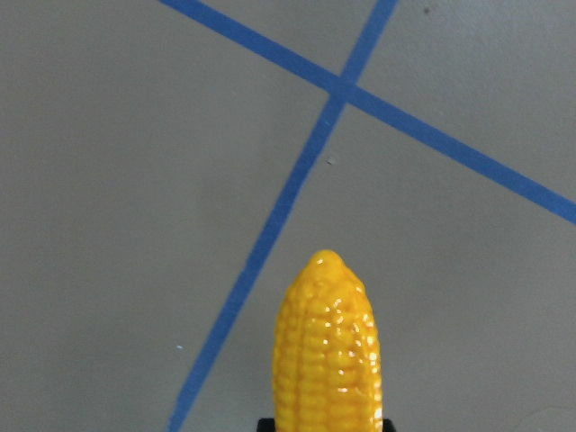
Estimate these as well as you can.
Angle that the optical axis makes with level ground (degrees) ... 85
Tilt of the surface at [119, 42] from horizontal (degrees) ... 0
